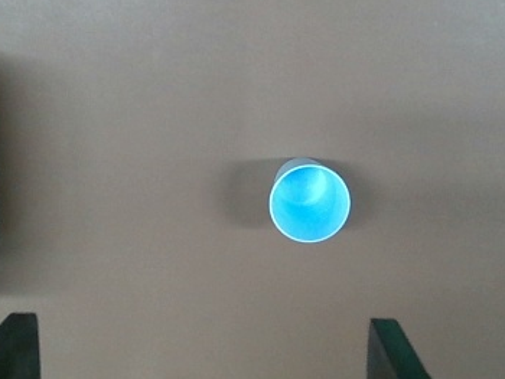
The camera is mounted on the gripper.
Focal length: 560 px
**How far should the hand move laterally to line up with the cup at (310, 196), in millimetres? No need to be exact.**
right 86

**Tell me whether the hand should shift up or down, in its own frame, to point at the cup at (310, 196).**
down

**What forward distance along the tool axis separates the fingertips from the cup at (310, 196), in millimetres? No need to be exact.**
435

